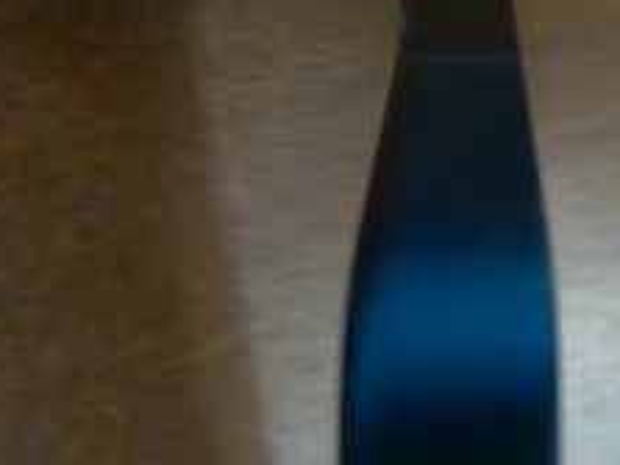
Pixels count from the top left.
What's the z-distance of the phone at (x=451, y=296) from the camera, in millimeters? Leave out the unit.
58
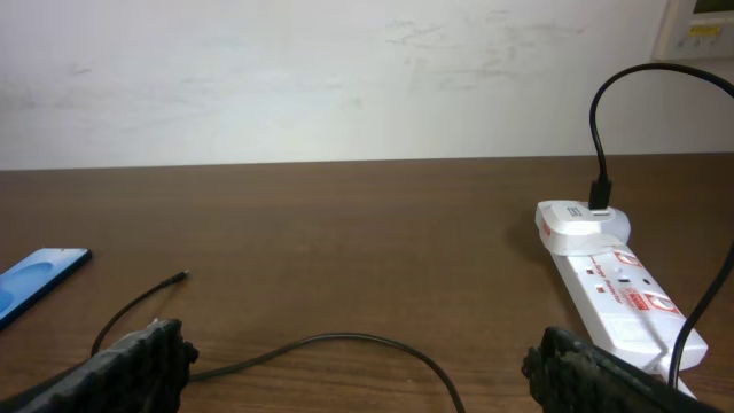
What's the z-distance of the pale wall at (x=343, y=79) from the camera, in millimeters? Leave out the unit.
574
